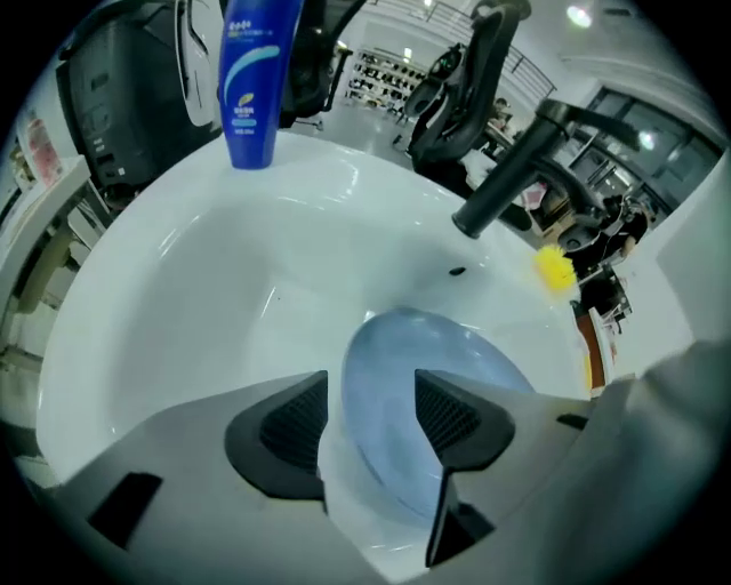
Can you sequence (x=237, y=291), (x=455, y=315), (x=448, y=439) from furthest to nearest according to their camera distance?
1. (x=455, y=315)
2. (x=237, y=291)
3. (x=448, y=439)

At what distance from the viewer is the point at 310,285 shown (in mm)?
202

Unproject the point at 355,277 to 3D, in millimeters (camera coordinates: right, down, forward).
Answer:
(-16, -15, 202)

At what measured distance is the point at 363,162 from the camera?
0.590ft

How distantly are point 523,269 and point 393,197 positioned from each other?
0.762ft

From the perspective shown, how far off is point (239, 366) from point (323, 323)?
0.11 metres

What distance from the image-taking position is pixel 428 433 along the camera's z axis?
0.242 ft

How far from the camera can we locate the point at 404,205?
0.18 metres

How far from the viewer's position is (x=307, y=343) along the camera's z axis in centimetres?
19.3

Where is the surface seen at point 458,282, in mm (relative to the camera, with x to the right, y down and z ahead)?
(114, -9, 205)

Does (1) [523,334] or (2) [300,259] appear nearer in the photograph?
(2) [300,259]

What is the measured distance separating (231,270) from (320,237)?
9.7 cm

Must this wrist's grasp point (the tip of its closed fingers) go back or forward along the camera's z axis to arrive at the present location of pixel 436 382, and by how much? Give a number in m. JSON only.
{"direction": "back", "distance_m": 0.037}

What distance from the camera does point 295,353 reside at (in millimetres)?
184

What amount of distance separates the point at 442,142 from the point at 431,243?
56.3 centimetres

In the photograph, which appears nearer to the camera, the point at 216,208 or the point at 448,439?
the point at 448,439

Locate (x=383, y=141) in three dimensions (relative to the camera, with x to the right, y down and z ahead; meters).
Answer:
(0.158, -1.657, 1.562)

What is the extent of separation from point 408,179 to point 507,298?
22.6 centimetres

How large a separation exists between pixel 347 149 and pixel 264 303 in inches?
8.45

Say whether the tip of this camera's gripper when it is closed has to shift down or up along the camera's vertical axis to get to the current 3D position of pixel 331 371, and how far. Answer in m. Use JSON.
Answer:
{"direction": "down", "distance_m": 0.044}

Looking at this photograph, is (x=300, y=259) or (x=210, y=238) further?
(x=300, y=259)

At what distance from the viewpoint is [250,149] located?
0.11m

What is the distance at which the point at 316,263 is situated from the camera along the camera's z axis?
0.614 feet

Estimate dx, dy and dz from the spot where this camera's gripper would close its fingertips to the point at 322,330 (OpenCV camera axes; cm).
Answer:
(-6.4, -0.4, 9.3)

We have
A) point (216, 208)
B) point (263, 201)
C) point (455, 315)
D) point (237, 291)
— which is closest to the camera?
point (216, 208)

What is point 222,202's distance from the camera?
0.11 meters

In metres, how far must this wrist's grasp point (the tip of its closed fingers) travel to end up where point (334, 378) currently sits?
0.11
